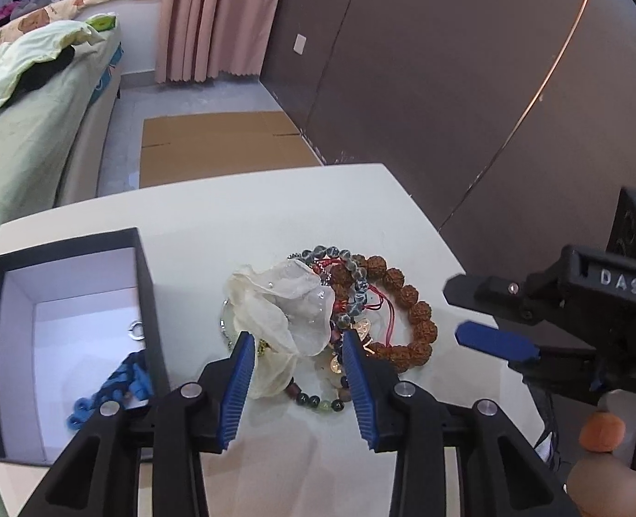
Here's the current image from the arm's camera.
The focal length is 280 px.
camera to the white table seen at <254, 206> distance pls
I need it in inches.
9.6
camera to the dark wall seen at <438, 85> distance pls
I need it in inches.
22.6
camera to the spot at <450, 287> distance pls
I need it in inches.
5.4
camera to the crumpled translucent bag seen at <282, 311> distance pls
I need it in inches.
6.4
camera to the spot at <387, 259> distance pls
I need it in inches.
9.9
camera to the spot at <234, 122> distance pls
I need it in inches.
44.6
